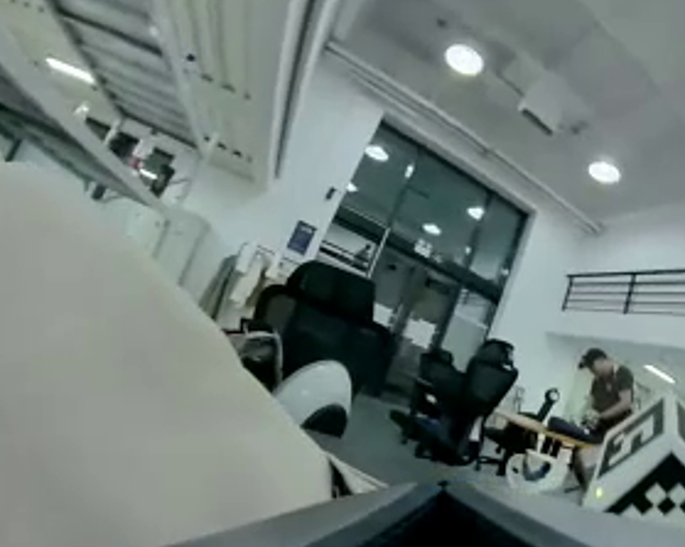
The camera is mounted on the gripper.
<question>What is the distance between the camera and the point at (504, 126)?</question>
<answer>576.0 centimeters</answer>
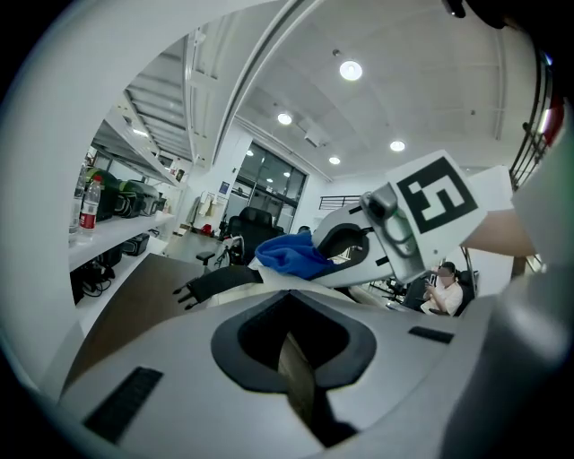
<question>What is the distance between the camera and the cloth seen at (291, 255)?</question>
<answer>13.7 centimeters</answer>
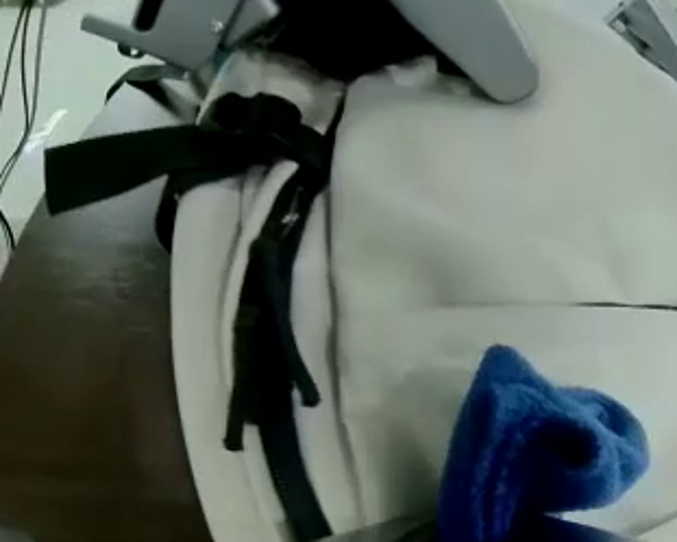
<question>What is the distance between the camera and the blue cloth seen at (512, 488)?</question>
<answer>6.9 centimeters</answer>
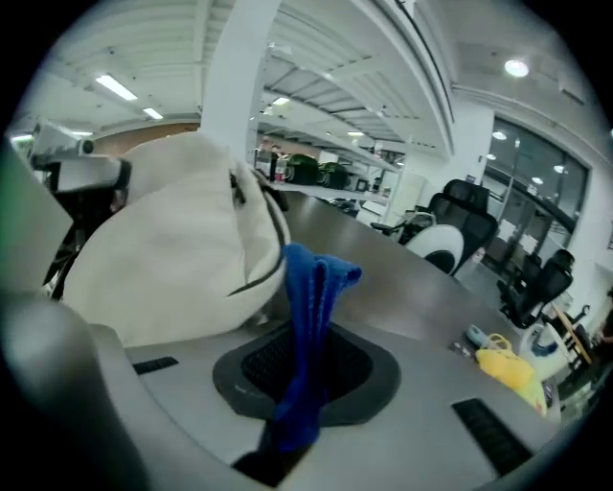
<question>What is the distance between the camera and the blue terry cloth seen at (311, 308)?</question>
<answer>9.2 centimeters</answer>
